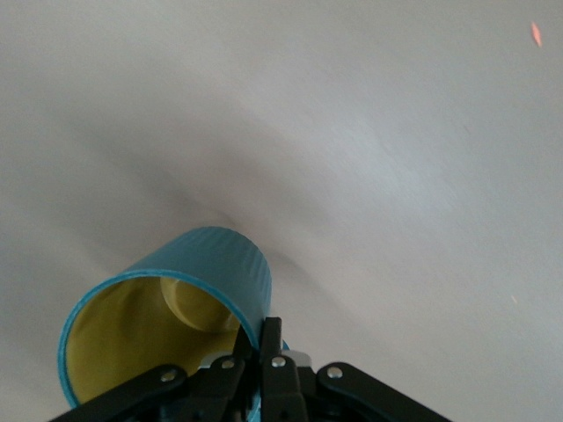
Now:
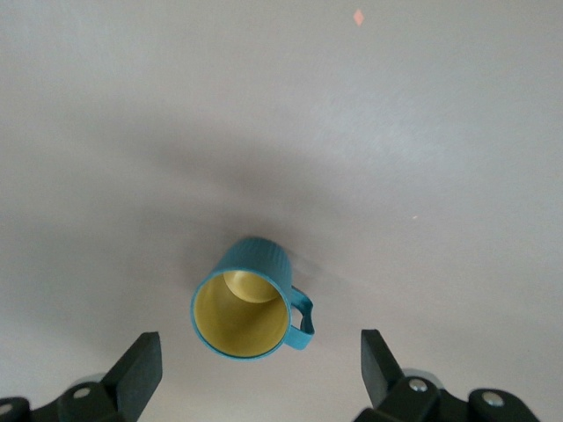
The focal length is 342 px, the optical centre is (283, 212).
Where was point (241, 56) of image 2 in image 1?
[379, 35]
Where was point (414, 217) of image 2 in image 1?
[518, 301]
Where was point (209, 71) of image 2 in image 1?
[330, 40]
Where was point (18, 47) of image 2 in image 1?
out of view
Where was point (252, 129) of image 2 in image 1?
[360, 134]
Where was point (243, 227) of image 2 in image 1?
[304, 254]
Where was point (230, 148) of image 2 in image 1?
[323, 149]
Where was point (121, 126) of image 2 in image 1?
[183, 73]
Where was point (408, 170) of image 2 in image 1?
[531, 243]
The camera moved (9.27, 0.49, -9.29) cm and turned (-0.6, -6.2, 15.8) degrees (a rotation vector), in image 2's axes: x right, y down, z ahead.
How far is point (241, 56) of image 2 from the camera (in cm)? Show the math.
In image 1: (379, 35)
Lens distortion: small
Without the rotation = (379, 35) rotated by (0.6, 6.2, -15.8) degrees = (365, 0)
Shift in x = 365 - 241 = 124 px
Pixels from centre = 365 - 283 = 82 px
Depth = (focal length * move right - pixels from centre * move ahead) / shift = (342 * 9.27 - 82 * (-9.29)) / 124 = (3170.34 - (-761.78)) / 124 = 3932.12 / 124 = 31.7 cm
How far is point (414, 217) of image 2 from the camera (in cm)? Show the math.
In image 1: (518, 301)
Lens distortion: small
Without the rotation = (518, 301) rotated by (0.6, 6.2, -15.8) degrees = (593, 226)
Shift in x = 593 - 414 = 179 px
Pixels from centre = 593 - 283 = 310 px
Depth = (focal length * move right - pixels from centre * move ahead) / shift = (342 * 9.27 - 310 * (-9.29)) / 179 = (3170.34 - (-2879.9)) / 179 = 6050.24 / 179 = 33.8 cm
